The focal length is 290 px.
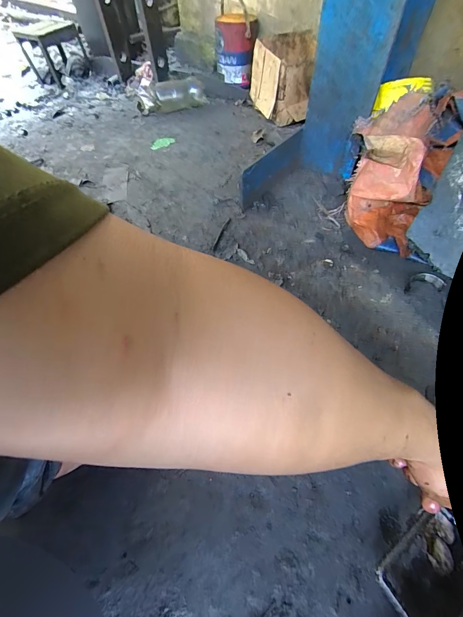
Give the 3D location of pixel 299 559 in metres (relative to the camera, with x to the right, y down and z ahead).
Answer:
(0.088, 0.325, 0.373)

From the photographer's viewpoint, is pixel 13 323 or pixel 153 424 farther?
pixel 153 424

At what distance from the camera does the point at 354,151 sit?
748mm

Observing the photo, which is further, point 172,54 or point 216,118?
point 172,54

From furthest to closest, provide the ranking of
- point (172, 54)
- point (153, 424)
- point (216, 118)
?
point (172, 54), point (216, 118), point (153, 424)

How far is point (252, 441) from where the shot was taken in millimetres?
120

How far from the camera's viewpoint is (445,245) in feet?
2.007

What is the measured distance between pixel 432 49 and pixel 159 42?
0.936m

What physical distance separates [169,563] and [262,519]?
0.134 m

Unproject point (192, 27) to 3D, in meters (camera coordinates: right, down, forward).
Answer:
(-0.173, -1.249, 1.283)

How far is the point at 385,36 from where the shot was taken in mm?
576

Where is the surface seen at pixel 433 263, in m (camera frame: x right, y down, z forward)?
(0.440, -0.098, 0.629)

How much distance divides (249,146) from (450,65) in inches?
26.19

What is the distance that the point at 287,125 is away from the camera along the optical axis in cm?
100.6

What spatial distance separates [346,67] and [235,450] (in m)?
0.845

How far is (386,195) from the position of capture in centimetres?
70.6

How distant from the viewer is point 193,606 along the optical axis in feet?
1.157

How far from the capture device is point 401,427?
0.175 m

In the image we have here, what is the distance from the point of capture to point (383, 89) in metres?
0.679

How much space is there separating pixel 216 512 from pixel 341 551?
0.169 metres

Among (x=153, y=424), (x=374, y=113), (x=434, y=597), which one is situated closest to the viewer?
(x=153, y=424)

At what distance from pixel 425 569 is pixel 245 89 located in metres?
1.478

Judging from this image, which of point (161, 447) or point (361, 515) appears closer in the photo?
point (161, 447)
